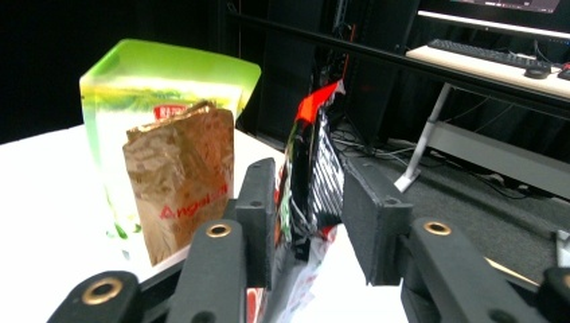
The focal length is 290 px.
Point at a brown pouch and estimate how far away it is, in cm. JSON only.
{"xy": [179, 148], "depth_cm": 20.7}
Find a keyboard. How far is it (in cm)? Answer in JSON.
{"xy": [511, 59], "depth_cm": 114.1}
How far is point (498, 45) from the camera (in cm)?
137.1
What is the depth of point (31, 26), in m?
0.896
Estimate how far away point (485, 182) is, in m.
1.809
